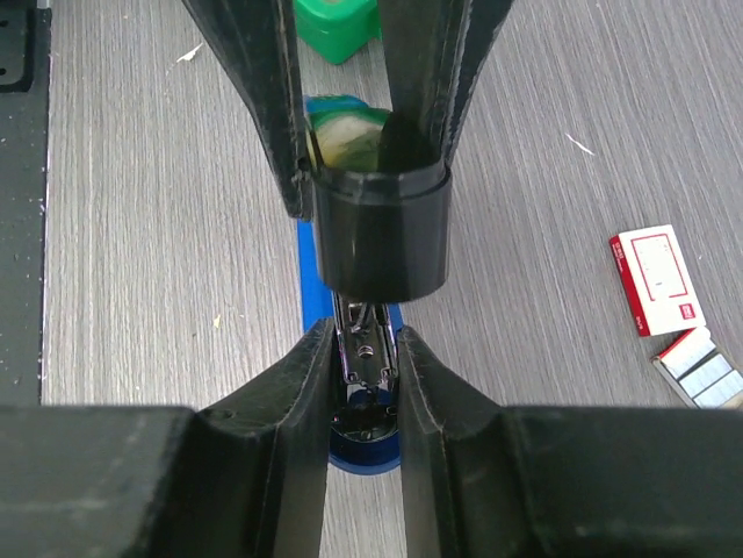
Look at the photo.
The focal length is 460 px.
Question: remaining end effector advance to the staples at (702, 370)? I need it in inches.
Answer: It's 2.2 in.

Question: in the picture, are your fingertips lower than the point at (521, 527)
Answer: No.

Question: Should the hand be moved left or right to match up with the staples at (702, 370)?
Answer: Going by the photo, right.

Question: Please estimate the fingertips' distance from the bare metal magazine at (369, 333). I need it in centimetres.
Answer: It's 2.0 cm.

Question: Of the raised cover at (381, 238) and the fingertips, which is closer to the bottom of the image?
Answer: The fingertips are nearer the bottom of the image than the raised cover at (381, 238).

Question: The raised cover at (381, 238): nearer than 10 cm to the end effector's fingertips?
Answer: yes

